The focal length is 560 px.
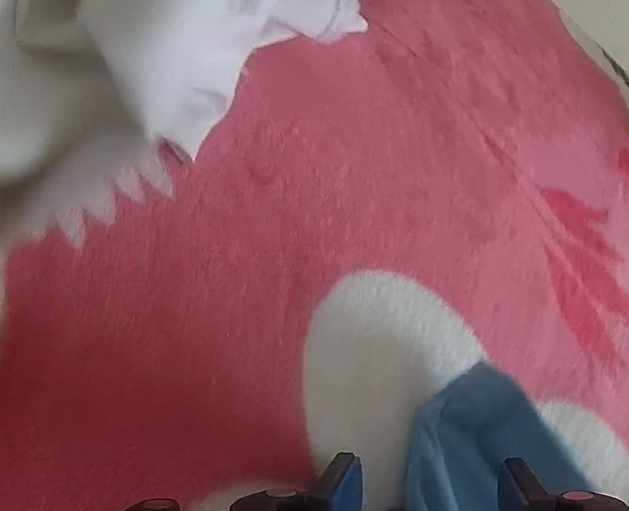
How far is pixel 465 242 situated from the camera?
0.812 ft

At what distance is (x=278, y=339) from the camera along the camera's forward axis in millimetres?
177

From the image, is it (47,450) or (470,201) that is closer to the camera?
(47,450)

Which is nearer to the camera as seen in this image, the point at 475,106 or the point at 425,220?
the point at 425,220

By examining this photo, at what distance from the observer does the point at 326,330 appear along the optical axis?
0.613ft

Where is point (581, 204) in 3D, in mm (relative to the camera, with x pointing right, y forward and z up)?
(166, 331, 36)

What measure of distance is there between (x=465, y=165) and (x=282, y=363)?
158mm

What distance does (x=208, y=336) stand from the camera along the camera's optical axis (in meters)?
0.166

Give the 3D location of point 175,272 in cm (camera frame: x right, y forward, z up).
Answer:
(-4.3, 17.1, -0.4)

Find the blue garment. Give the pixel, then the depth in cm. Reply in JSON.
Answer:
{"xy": [467, 444], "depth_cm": 18.3}

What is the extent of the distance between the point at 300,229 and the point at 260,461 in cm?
8.4

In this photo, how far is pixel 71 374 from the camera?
0.461 ft

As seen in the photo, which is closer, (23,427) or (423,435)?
(23,427)

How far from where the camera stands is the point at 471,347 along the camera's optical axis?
216 millimetres

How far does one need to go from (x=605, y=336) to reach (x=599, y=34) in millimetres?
1203

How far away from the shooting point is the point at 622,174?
1.308 feet

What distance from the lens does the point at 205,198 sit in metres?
0.190

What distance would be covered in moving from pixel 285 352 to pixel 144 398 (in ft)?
0.158
